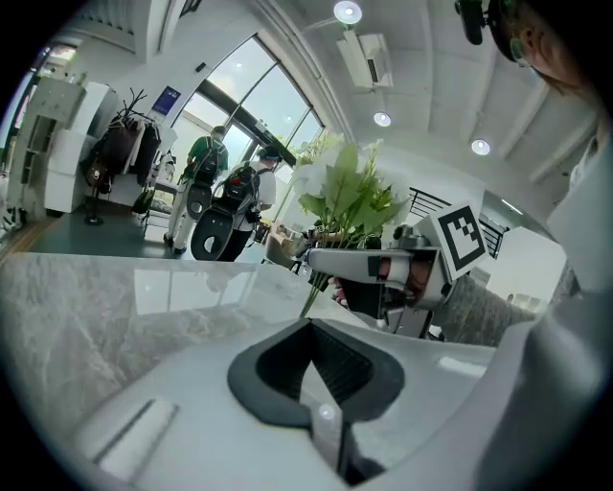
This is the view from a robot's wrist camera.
### Give me the depth of the spot at pixel [385, 159]. Round it. Reply in plain English.
The distance from the camera to the spot at pixel [385, 159] is 4.3 metres.

### How far apart, point to point, are the spot at pixel [302, 117] and the spot at pixel [182, 170]? Round it. Reply in plain English.
As the crow flies, the spot at pixel [302, 117] to the spot at pixel [182, 170] is 3.6 metres.

### Depth of the spot at pixel [302, 117] from the viewer? Round it. Reply in plain English.
From the viewpoint of this photo, the spot at pixel [302, 117] is 3.5 metres away.

### Tell which is farther away: the spot at pixel [182, 170] or the spot at pixel [403, 267]. Reply in plain English.
Looking at the spot at pixel [182, 170] and the spot at pixel [403, 267], the one further back is the spot at pixel [182, 170].

### Please identify which of the spot at pixel [315, 255] and the spot at pixel [286, 200] is nearest the camera. Reply in plain English.
From the camera's viewpoint, the closer of the spot at pixel [315, 255] and the spot at pixel [286, 200] is the spot at pixel [315, 255].

### 0.8 metres — is the spot at pixel [293, 265] closer than that to the camera?
no

